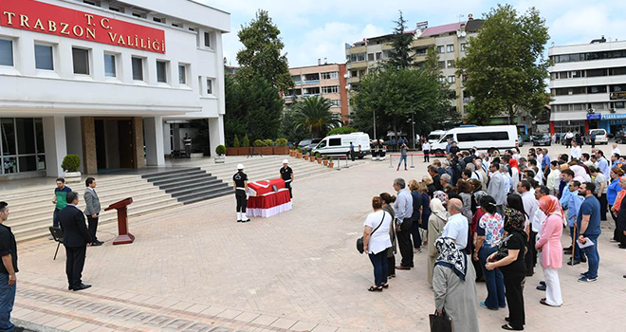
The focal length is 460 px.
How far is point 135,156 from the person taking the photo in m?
23.1

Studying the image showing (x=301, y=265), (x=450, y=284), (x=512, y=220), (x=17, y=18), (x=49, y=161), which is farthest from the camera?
(x=49, y=161)

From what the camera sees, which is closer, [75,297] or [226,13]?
[75,297]

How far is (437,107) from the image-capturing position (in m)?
48.8

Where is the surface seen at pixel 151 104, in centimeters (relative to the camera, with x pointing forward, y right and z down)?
(2047, -714, -270)

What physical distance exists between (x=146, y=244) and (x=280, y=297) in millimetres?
5381

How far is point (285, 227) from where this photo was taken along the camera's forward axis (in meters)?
12.9

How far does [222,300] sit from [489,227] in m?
4.15

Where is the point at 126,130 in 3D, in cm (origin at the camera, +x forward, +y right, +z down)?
(2325, -935, -178)

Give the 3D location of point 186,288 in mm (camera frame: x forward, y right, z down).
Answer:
(7887, -2154, 2089)

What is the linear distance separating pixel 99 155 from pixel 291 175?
1205cm

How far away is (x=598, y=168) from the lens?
497 inches

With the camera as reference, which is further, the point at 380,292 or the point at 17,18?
the point at 17,18

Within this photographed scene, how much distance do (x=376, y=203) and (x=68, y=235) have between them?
514 cm

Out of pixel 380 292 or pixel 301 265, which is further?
pixel 301 265

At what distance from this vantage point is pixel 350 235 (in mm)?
11422

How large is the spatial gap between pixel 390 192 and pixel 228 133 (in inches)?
756

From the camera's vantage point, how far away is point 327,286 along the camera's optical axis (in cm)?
774

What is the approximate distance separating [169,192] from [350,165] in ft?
51.8

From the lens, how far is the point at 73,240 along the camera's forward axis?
307 inches

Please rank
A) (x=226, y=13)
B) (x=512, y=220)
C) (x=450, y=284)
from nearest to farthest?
(x=450, y=284)
(x=512, y=220)
(x=226, y=13)

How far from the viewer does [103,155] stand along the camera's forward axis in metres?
23.2

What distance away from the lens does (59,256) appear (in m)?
10.5
